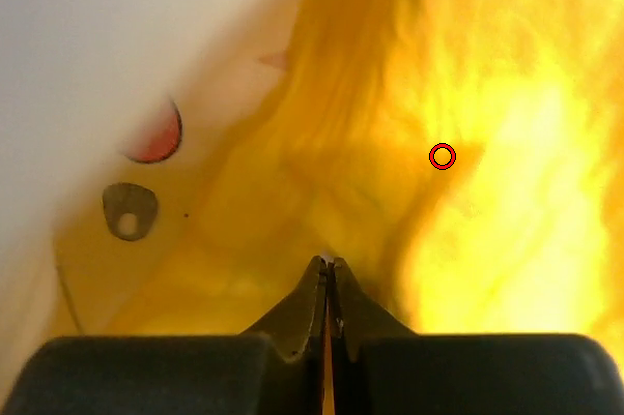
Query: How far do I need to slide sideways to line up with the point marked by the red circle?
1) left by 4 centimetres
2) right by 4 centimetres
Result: 2
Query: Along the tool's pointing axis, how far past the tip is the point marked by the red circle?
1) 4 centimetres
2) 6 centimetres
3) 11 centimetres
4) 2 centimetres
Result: 4
